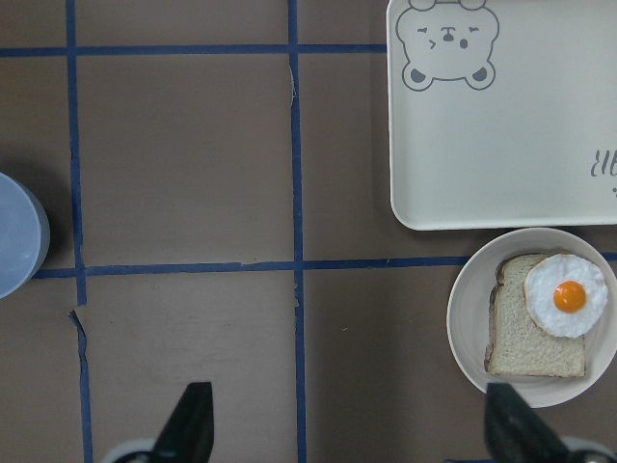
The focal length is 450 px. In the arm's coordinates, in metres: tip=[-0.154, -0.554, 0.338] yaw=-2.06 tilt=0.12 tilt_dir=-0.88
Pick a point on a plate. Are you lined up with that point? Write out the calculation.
Plate: at (468, 304)
Where the gripper would land: (311, 284)
Offset right in the picture ≈ 0.176 m
Offset up in the picture ≈ -0.025 m
Picture right, in the arm's axes = (cos(yaw), sin(yaw)) = (cos(-2.06), sin(-2.06)) = (-0.470, -0.883)
Picture up, in the arm's axes = (-sin(yaw), cos(yaw)) = (0.883, -0.470)
Move = offset right × picture right + offset up × picture up = 0.176 × (-0.470, -0.883) + (-0.025) × (0.883, -0.470) = (-0.105, -0.144) m
Target = tip + move = (-0.154, -0.554) + (-0.105, -0.144) = (-0.259, -0.698) m
Distance to move = √((-0.105)² + (-0.144)²) = 0.178 m
Lined up (within 0.02 m)? 0.178 ≥ 0.02, so no
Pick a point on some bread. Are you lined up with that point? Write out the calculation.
Bread: at (519, 349)
Where the gripper would land: (311, 284)
Offset right in the picture ≈ 0.227 m
Offset up in the picture ≈ -0.074 m
Picture right, in the arm's axes = (cos(yaw), sin(yaw)) = (cos(-2.06), sin(-2.06)) = (-0.470, -0.883)
Picture up, in the arm's axes = (-sin(yaw), cos(yaw)) = (0.883, -0.470)
Move = offset right × picture right + offset up × picture up = 0.227 × (-0.470, -0.883) + (-0.074) × (0.883, -0.470) = (-0.172, -0.166) m
Target = tip + move = (-0.154, -0.554) + (-0.172, -0.166) = (-0.326, -0.720) m
Distance to move = √((-0.172)² + (-0.166)²) = 0.239 m
Lined up (within 0.02 m)? 0.239 ≥ 0.02, so no
